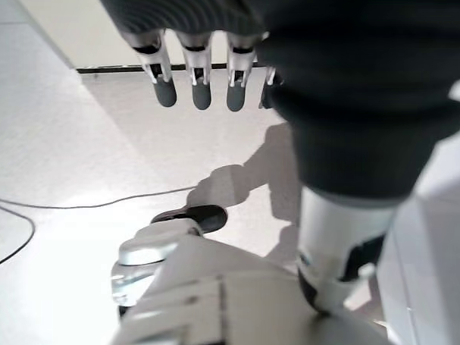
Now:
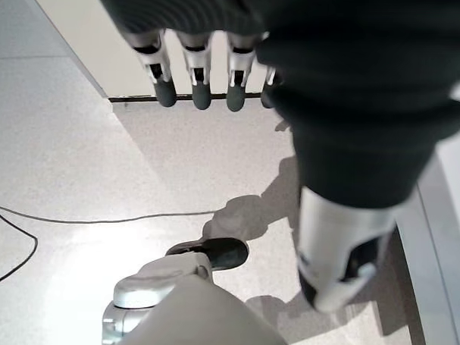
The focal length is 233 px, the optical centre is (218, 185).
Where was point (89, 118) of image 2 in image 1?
[58, 91]
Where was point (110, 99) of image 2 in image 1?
[78, 70]
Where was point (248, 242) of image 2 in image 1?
[228, 208]
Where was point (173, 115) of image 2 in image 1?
[148, 87]
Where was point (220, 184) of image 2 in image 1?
[199, 155]
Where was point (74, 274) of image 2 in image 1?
[61, 248]
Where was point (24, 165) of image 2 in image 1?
out of view
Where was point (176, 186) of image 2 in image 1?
[156, 159]
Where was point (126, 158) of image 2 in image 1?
[101, 132]
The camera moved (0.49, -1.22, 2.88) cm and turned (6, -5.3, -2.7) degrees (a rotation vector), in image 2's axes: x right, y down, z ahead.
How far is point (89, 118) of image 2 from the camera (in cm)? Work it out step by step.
Match in image 1: (58, 91)
Lens distortion: small
Corrected for the turn = (58, 91) rotated by (-6, 5.3, 2.7) degrees = (96, 116)
Shift in x = 96 − 89 = 7 px, too small to triangulate
Estimated depth ≈ 64.8 cm
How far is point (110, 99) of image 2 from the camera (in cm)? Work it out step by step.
Match in image 1: (78, 70)
Lens distortion: small
Corrected for the turn = (78, 70) rotated by (-6, 5.3, 2.7) degrees = (116, 98)
Shift in x = 116 − 110 = 6 px, too small to triangulate
Estimated depth ≈ 65.6 cm
